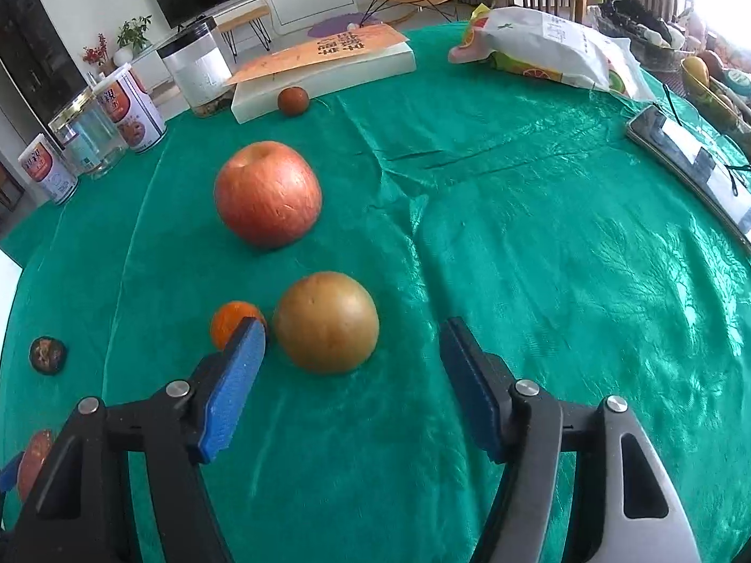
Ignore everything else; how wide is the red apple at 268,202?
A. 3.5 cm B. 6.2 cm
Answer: B. 6.2 cm
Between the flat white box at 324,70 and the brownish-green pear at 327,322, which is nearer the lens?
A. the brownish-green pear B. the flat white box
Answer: A. the brownish-green pear
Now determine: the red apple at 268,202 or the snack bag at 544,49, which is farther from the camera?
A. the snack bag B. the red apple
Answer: A. the snack bag
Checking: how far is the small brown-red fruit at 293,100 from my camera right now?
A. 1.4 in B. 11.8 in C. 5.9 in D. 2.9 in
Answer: B. 11.8 in
